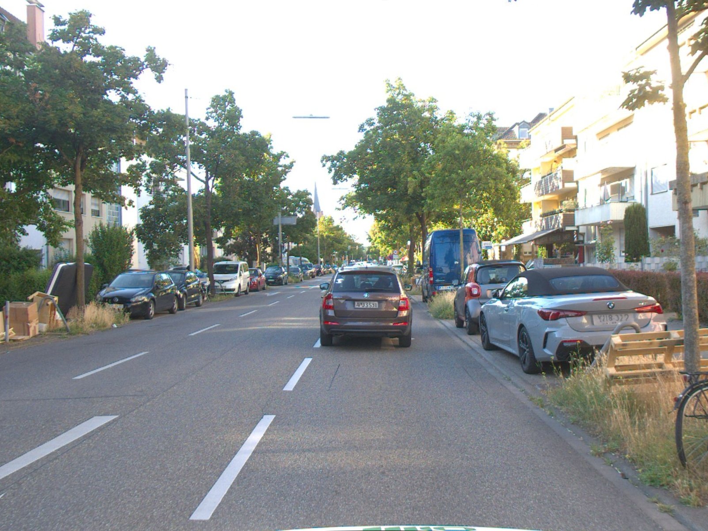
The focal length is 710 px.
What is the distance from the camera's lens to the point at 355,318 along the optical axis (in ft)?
40.6

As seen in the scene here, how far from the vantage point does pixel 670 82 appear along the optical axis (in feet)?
21.1

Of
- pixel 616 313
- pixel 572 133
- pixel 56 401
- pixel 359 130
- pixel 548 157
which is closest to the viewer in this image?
pixel 56 401

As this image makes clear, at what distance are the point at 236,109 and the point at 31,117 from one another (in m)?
17.6

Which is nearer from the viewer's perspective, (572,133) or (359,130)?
(359,130)

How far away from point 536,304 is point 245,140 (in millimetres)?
30120

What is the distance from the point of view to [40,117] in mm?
17940

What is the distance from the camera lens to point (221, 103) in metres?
34.8

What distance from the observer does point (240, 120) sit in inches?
1321

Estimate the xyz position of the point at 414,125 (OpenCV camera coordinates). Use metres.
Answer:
(3.04, -6.69, 35.67)

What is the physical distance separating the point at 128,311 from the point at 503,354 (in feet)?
46.0

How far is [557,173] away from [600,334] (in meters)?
40.7

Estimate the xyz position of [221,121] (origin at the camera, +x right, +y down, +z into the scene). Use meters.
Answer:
(-6.13, -6.35, 33.25)

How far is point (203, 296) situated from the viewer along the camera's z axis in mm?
30345

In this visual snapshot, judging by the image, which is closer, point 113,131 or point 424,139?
point 113,131

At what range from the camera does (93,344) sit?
15.9 m

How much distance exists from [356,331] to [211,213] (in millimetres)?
27417

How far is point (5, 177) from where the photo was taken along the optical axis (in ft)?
70.4

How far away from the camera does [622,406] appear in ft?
21.5

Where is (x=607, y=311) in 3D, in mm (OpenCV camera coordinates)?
(3267, 562, 9091)

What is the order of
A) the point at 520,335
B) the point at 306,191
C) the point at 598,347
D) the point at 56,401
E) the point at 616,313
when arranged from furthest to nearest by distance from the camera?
the point at 306,191 > the point at 520,335 > the point at 616,313 > the point at 56,401 > the point at 598,347

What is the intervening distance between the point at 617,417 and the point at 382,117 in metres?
32.2

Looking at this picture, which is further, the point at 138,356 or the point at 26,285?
the point at 26,285
